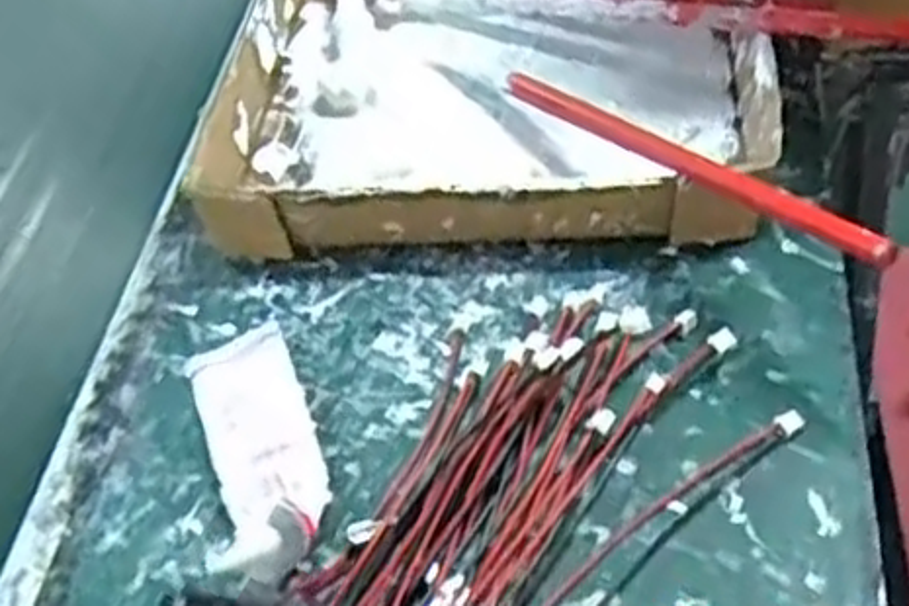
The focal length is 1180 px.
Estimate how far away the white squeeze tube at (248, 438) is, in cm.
40.2
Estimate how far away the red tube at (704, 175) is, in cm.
44.2
